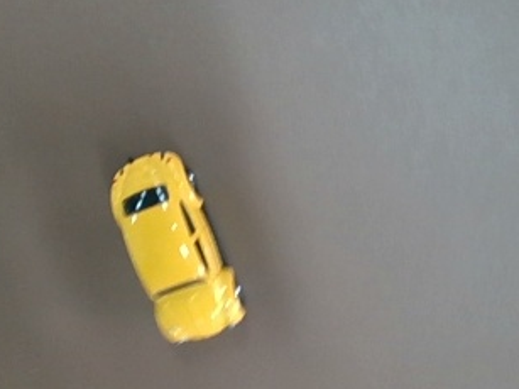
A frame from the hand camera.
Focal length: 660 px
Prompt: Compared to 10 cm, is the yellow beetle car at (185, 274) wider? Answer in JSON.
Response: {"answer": false}

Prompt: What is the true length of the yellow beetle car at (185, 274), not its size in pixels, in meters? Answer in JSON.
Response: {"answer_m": 0.105}

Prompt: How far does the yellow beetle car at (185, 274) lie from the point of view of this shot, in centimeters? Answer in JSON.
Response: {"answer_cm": 33.9}

